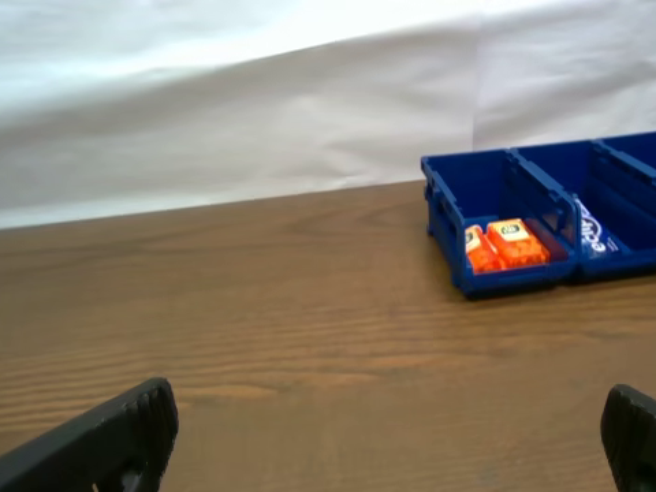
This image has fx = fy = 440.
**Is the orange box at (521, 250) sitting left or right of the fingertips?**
right

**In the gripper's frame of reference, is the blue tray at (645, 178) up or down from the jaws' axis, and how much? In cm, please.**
down 5.2 centimeters

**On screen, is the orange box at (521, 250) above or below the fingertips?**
above

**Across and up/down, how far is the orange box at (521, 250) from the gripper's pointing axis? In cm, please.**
right 10.8 centimeters and down 10.7 centimeters

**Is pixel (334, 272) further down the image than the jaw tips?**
no

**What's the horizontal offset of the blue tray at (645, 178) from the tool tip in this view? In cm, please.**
right 22.6 centimeters

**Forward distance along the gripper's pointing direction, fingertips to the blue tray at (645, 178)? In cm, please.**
34.2 centimeters

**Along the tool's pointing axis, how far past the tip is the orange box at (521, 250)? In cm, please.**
29.1 centimeters

